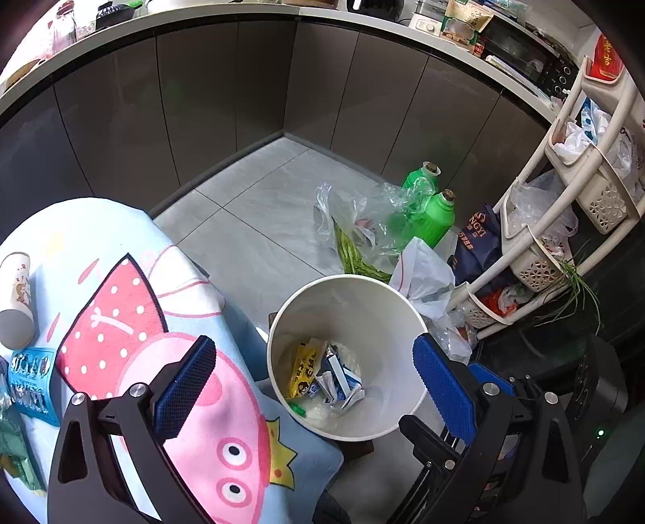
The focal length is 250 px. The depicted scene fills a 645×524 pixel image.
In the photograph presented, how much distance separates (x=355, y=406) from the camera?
0.385 meters

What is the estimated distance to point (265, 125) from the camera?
1094 mm

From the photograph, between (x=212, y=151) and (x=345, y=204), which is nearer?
(x=345, y=204)

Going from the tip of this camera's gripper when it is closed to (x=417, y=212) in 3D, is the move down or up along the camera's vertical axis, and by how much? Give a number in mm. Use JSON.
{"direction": "up", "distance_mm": 212}

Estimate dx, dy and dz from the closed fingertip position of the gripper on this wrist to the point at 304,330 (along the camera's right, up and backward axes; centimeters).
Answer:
(-2.2, -6.4, -27.8)

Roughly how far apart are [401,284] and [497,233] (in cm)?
35.6

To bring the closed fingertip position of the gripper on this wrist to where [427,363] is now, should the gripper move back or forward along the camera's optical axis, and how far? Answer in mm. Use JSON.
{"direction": "back", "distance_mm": 37}

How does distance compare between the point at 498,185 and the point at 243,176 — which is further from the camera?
the point at 243,176

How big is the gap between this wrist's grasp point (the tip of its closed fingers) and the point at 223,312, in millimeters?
88

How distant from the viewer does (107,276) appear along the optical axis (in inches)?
5.95

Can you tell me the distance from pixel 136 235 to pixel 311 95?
115.9 cm

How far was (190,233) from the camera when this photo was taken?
0.846 m

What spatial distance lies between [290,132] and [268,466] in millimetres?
1436

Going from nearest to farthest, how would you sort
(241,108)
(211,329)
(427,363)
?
(427,363) → (211,329) → (241,108)

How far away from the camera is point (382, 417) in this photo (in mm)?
264

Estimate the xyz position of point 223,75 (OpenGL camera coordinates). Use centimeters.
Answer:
(-35.4, 73.9, -66.9)

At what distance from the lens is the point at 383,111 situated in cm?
86.7

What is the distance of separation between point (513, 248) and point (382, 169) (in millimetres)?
775

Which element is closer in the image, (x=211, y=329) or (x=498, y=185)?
(x=211, y=329)

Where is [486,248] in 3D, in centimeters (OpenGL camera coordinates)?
(52.3, 7.2, -63.6)

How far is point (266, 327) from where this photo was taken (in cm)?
72.4

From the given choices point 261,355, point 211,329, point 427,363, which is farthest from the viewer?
point 261,355

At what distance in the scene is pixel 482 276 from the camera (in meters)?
0.591

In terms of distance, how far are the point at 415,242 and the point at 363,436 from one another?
1.845 ft

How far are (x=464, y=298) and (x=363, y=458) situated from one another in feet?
1.879

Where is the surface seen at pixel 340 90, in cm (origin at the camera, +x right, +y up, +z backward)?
(10.4, 81.0, -88.9)

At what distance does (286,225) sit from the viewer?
36.86 inches
